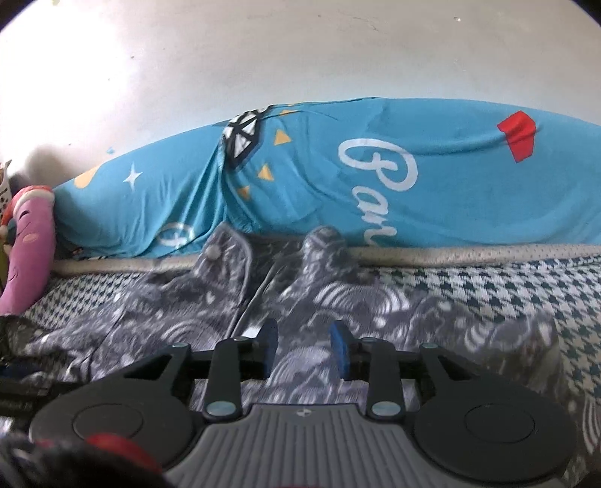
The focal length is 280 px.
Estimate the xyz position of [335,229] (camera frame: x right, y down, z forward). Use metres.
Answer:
(0.032, -0.032, 0.283)

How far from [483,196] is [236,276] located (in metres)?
0.277

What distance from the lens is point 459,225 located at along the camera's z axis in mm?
273

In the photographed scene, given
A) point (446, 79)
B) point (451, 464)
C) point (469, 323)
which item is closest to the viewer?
point (451, 464)

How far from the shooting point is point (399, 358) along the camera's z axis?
0.271ft

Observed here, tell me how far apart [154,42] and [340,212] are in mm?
422

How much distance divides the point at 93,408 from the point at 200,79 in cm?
44.7

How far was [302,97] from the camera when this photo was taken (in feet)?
1.114

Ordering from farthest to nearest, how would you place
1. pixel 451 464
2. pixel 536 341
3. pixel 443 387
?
pixel 536 341 → pixel 443 387 → pixel 451 464

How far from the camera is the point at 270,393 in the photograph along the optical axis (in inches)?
7.47

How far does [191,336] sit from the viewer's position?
0.241m

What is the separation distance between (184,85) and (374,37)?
29.2cm

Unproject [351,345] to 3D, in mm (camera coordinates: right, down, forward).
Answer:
(17, 30, 96)

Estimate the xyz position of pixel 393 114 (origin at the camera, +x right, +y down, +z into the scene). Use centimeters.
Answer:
(9.6, -15.7, 26.1)

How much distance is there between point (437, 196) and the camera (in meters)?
0.271

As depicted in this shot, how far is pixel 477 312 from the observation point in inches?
8.42

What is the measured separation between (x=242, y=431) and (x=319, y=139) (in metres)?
0.292

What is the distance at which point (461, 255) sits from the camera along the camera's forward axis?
27.2 centimetres

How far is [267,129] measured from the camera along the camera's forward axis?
300mm

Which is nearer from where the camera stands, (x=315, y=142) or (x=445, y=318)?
(x=445, y=318)

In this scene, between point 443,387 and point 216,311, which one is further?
point 216,311

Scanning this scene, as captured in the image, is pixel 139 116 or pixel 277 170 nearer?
pixel 277 170

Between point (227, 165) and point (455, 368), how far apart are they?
317 mm
